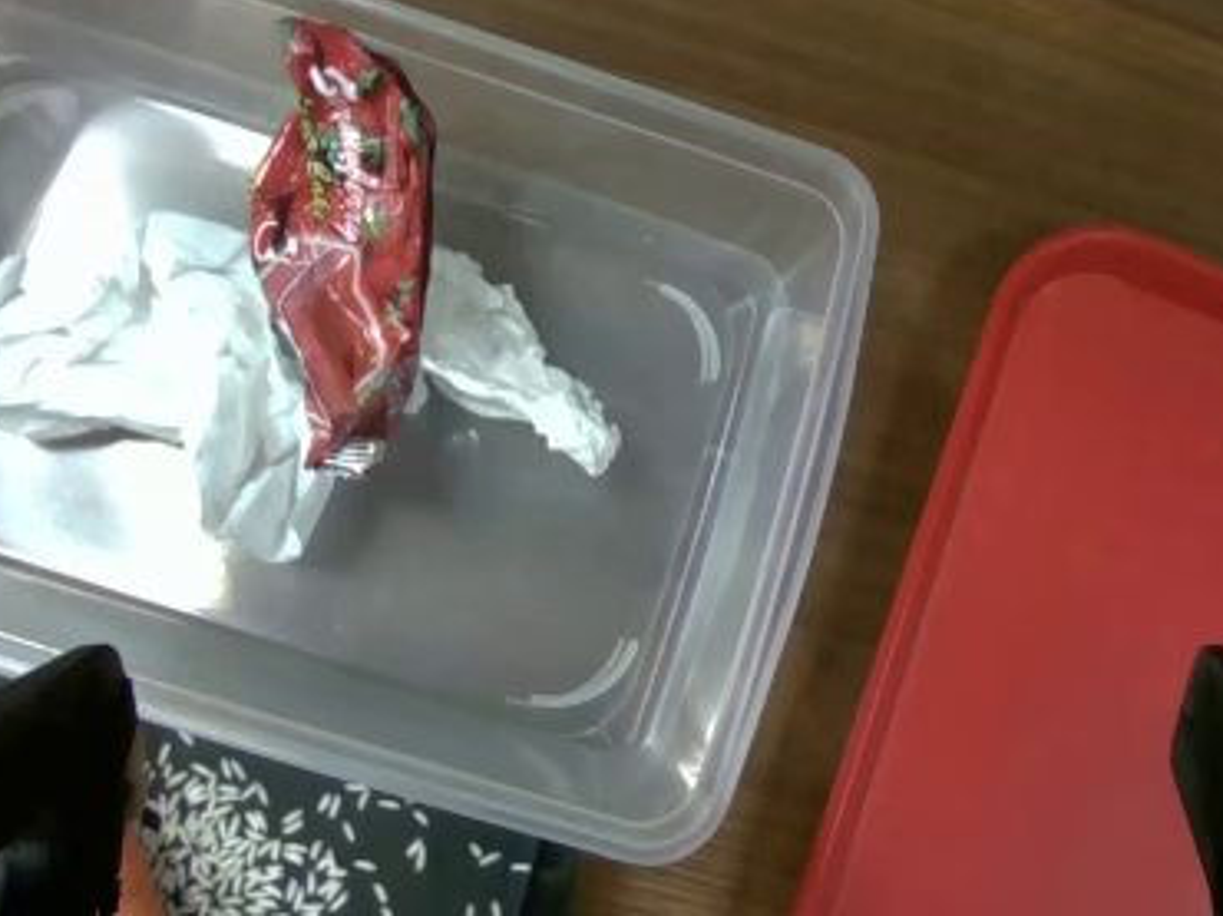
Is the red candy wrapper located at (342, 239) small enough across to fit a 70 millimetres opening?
yes
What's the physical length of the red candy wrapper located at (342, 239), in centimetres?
12.3 centimetres
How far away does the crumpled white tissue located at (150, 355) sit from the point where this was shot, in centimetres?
33.0 centimetres
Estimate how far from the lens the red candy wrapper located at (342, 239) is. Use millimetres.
313 millimetres
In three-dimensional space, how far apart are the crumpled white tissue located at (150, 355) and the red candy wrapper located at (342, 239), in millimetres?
75 millimetres
